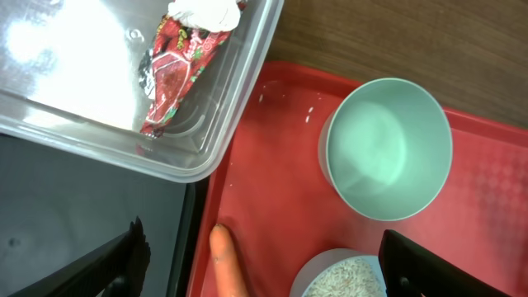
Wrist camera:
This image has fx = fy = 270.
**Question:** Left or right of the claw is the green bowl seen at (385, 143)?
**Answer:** Right.

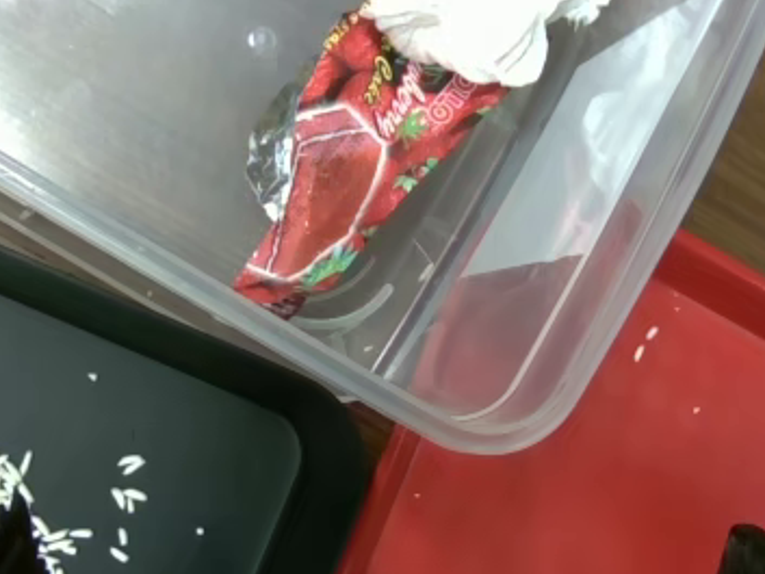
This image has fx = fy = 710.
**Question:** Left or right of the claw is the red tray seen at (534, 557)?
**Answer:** Right.

